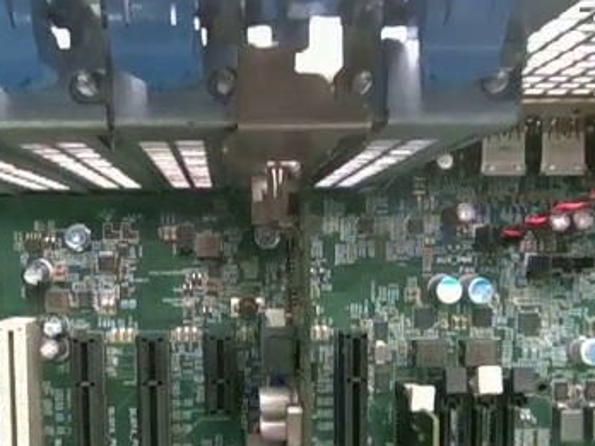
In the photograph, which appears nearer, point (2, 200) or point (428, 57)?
point (428, 57)

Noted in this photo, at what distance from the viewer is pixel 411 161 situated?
0.151 m

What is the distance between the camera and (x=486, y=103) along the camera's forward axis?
10.6cm

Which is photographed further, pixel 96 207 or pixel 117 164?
pixel 96 207

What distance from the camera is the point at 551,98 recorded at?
18.1 centimetres

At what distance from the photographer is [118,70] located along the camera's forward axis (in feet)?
0.323

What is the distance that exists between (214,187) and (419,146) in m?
0.087

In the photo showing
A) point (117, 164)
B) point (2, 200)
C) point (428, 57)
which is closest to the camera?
point (428, 57)

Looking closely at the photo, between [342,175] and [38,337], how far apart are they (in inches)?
4.09

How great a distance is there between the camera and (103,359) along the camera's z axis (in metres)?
0.201

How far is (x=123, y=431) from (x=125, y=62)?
0.471ft

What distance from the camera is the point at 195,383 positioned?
205 millimetres

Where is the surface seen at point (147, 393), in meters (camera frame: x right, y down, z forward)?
(-0.046, 0.053, 0.202)

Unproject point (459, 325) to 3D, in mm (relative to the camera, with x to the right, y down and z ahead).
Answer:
(51, 33, 214)

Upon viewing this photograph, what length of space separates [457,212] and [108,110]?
139mm

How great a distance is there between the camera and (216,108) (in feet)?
0.331

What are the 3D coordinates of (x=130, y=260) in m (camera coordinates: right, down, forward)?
(-0.051, 0.012, 0.205)

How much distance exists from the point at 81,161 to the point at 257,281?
0.085 meters

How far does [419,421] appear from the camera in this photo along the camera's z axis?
19.4 cm

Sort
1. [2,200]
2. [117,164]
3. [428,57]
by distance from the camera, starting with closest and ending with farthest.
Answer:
[428,57] → [117,164] → [2,200]

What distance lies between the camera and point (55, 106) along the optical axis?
3.90 inches

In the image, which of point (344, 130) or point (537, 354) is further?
point (537, 354)

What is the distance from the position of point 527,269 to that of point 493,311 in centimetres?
1.7
